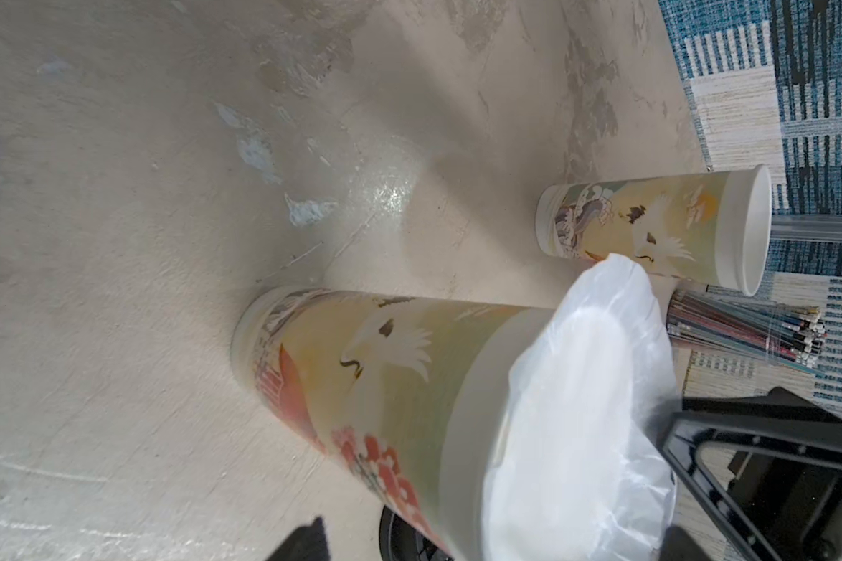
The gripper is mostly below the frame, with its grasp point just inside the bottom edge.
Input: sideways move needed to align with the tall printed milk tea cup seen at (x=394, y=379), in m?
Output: left: 0.029 meters
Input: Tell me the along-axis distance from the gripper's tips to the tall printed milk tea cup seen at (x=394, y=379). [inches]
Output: roughly 2.0 inches
